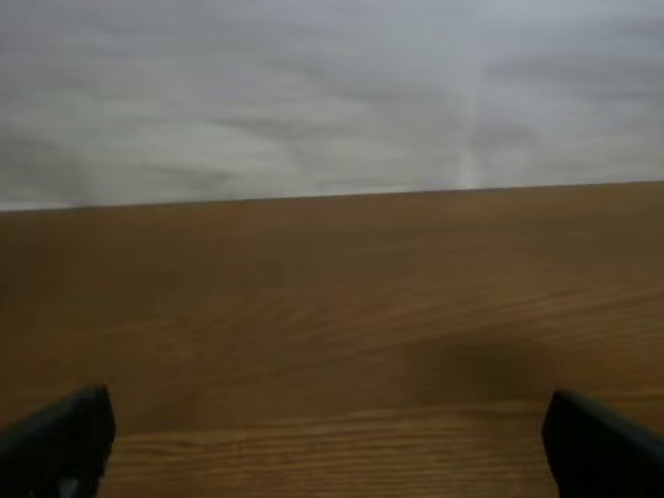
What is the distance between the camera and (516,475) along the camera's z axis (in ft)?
0.877

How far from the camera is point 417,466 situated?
0.274 meters

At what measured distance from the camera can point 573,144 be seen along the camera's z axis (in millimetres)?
648

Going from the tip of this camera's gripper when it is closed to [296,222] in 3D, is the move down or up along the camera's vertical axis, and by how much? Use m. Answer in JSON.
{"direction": "up", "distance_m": 0.070}

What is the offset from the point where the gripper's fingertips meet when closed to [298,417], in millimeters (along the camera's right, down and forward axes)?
(-22, 79, 211)

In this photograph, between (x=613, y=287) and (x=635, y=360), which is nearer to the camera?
(x=635, y=360)

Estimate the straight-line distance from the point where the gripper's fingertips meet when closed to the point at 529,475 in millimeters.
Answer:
231

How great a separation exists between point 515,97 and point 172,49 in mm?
447

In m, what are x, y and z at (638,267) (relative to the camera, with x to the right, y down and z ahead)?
(0.323, 0.020, 0.475)

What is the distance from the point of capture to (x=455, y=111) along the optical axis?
608 millimetres

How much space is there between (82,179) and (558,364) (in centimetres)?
60.3

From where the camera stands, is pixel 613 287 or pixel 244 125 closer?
pixel 613 287

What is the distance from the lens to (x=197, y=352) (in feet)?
1.193

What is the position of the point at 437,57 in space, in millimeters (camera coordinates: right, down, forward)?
(135, -244, 572)

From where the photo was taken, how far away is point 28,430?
7.4cm

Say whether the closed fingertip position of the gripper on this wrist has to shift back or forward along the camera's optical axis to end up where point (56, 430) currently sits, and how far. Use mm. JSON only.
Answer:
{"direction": "back", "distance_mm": 17}

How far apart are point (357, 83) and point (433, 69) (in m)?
0.100

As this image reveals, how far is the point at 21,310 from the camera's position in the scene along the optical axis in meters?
0.412

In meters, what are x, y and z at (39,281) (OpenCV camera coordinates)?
(-0.302, 0.034, 0.454)

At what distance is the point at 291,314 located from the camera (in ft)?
1.332

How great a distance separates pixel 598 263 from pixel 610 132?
27.1 cm

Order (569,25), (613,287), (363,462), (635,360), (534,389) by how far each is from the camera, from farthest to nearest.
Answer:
(569,25) > (613,287) > (635,360) > (534,389) > (363,462)

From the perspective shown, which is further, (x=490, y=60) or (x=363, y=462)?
(x=490, y=60)

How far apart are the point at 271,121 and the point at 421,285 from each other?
30.2 centimetres

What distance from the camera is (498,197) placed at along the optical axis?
2.096 ft

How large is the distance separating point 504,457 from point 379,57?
1.549ft

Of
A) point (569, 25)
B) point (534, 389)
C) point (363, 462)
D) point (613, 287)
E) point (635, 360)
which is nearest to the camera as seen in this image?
point (363, 462)
